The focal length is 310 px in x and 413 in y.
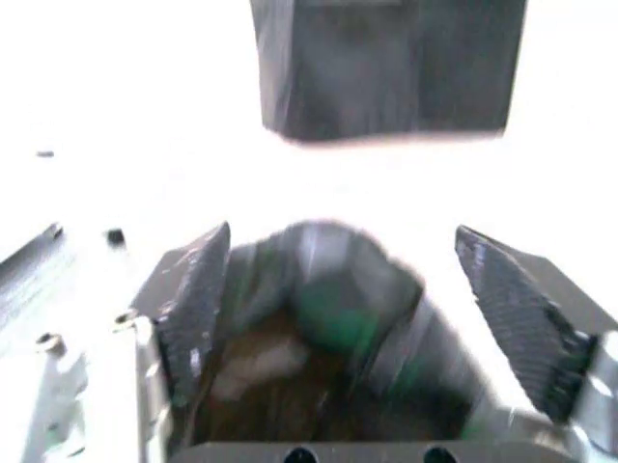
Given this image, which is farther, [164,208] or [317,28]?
[164,208]

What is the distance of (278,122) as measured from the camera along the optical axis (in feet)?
1.214

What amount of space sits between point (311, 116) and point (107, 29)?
362 millimetres

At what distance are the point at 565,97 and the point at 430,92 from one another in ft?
0.422

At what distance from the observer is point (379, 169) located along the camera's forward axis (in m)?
0.422

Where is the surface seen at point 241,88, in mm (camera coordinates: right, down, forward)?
(-90, -154, 441)

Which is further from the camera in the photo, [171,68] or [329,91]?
[171,68]

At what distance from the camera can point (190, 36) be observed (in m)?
0.434

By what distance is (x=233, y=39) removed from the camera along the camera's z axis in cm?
41.5

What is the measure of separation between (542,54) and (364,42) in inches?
6.68

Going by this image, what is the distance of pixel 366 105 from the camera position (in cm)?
34.5

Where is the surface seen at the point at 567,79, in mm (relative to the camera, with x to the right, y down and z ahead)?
(251, -112, 299)

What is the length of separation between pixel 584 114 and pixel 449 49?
0.143 meters

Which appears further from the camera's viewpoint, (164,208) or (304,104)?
(164,208)

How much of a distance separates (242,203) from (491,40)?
384 mm

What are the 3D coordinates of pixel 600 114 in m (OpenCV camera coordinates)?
(0.284, -0.087, 0.301)

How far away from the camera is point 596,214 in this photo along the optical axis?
33.8 cm

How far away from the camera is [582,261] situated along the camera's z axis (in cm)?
36.4

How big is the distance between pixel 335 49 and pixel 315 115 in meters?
0.055

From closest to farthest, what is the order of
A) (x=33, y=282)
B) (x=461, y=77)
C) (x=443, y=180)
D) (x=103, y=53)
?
(x=461, y=77) < (x=443, y=180) < (x=103, y=53) < (x=33, y=282)

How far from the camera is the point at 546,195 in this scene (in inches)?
13.76

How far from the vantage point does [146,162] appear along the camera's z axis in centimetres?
57.1

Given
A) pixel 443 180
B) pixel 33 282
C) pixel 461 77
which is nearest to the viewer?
pixel 461 77
